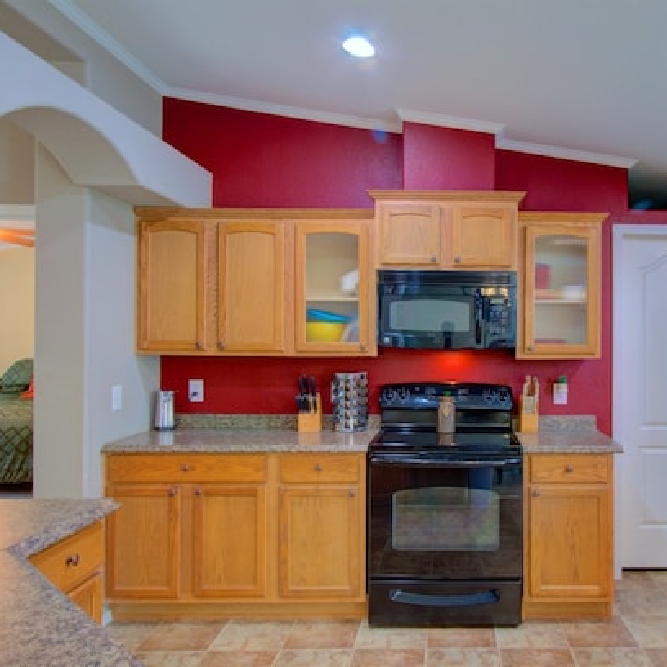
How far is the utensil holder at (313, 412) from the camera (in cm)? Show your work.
Edges: (309, 394), (309, 433)
Physical size ≈ 22.1 cm
Size in pixels = 433 − 394 = 39 px
Focal length ≈ 550 px
Depth = focal length × physical size ÷ size in pixels = 550 × 22.1 ÷ 39 = 311.7 cm
